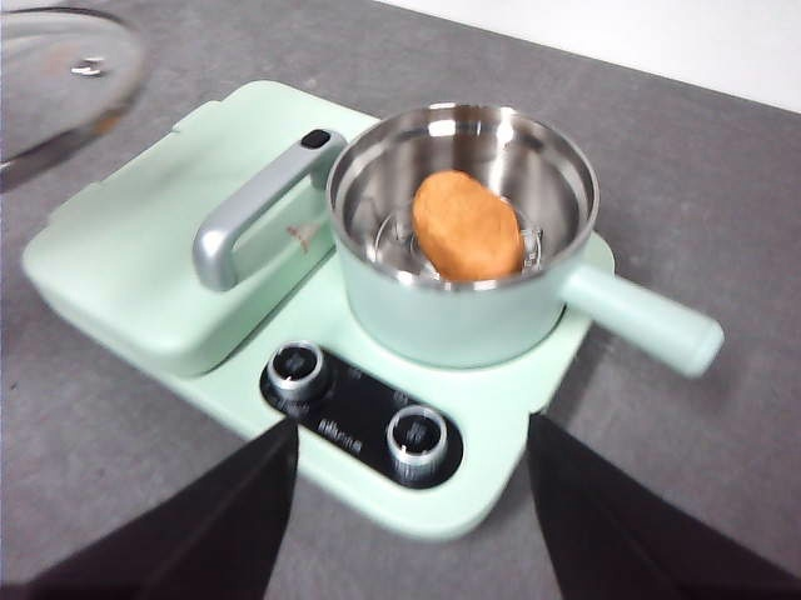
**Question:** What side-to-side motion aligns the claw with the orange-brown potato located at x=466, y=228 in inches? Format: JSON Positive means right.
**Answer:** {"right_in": 1.2}

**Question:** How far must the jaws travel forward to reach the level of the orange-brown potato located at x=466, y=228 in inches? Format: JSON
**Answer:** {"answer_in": 8.0}

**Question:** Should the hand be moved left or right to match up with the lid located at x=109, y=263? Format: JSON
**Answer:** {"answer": "left"}

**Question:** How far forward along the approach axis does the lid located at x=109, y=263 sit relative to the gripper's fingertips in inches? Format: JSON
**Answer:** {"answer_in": 9.8}

